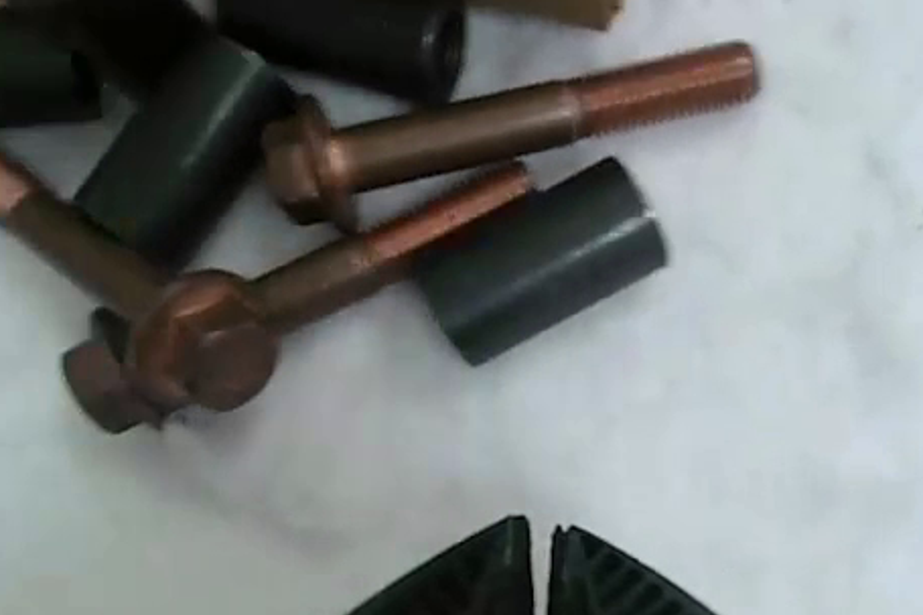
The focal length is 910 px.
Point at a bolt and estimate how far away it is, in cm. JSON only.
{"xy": [520, 118], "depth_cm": 13.1}
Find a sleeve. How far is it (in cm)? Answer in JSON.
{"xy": [540, 260], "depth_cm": 12.2}
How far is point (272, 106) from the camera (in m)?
0.13
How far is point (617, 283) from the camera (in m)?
0.13
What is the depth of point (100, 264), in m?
0.12
